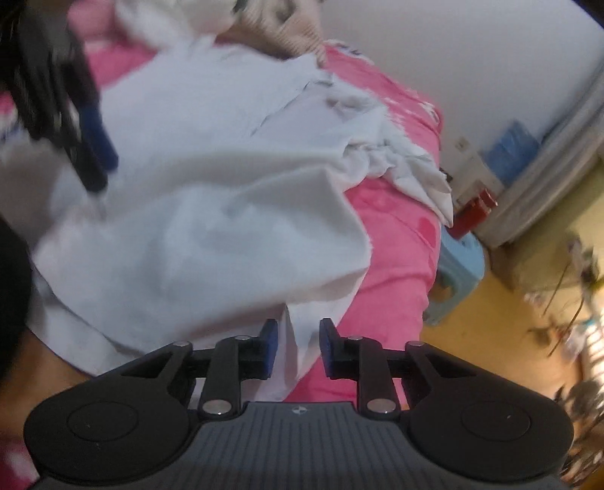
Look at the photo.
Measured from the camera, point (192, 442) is 4.3 centimeters away.
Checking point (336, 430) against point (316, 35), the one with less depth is point (336, 430).
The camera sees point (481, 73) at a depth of 114.3 centimeters.
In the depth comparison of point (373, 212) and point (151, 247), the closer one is point (151, 247).
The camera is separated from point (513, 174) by 130.5 centimeters.
